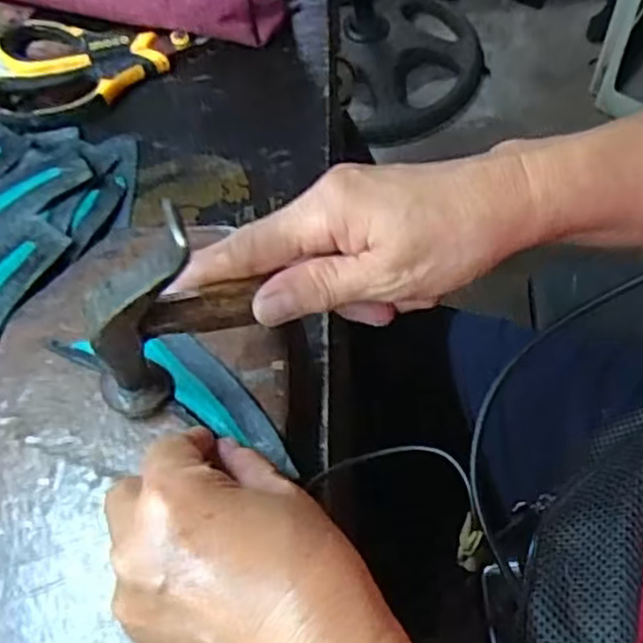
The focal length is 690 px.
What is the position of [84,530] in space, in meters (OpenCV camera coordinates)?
(-0.098, 0.095, 0.323)

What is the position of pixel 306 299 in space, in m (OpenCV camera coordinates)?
(-0.002, -0.006, 0.307)

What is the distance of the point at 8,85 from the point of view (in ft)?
1.667

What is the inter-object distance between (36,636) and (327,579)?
0.142 meters

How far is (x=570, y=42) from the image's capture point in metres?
1.562

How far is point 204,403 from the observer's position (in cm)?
34.3

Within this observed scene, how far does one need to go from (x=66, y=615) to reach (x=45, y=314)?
0.157 metres

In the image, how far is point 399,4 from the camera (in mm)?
1667

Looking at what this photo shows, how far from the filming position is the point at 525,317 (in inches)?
20.21

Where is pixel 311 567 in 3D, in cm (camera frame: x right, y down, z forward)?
(-0.2, 8.4, 22.9)

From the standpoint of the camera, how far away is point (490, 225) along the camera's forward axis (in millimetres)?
284

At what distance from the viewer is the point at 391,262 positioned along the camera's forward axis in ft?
0.951

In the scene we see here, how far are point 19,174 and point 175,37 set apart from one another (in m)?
0.137

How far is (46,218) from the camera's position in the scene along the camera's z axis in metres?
0.438

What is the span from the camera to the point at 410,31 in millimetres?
1598

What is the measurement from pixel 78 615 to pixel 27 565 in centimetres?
3.4
